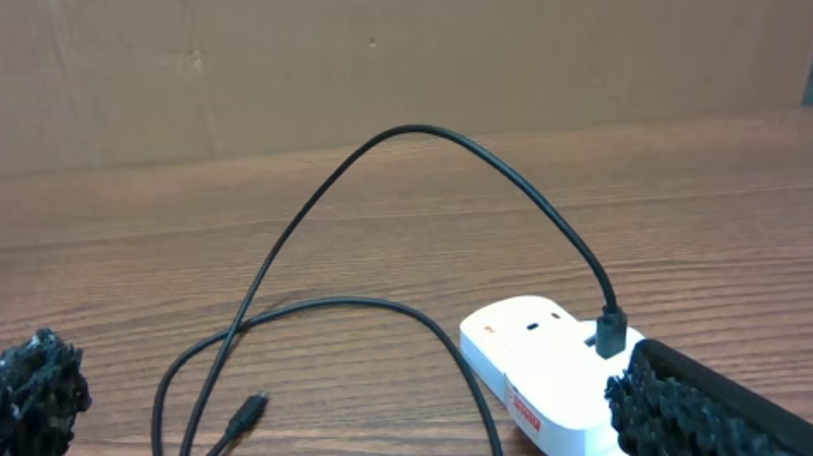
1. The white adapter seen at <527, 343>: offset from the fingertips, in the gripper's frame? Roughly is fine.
right by 9 cm, down by 13 cm and forward by 15 cm
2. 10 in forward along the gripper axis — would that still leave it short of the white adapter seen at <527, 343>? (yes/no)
no
